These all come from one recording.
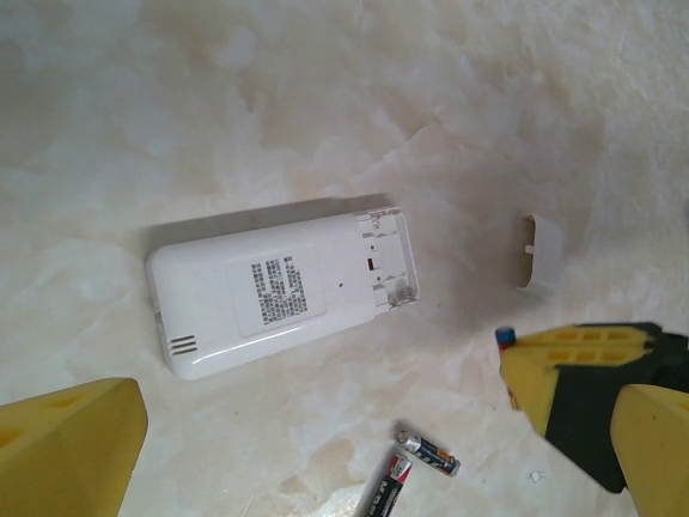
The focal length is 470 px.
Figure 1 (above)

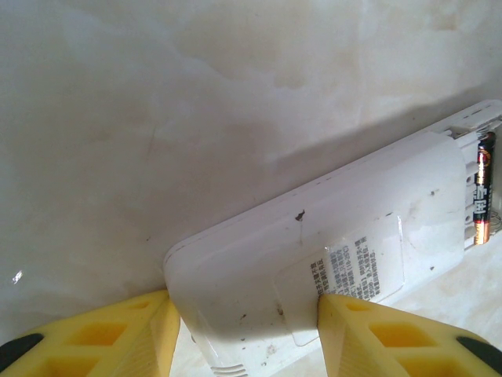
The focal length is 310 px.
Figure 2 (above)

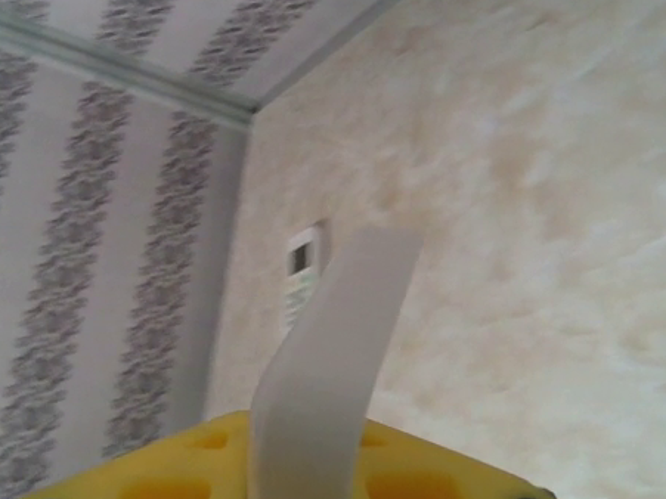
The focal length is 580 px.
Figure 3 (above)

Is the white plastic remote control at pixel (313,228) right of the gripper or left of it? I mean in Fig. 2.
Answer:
right
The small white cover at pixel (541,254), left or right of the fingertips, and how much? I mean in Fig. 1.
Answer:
4.5 in to the right
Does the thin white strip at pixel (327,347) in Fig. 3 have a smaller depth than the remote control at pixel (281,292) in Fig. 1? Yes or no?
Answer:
yes
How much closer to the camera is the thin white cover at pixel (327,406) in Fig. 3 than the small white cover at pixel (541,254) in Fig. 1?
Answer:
10.7 in
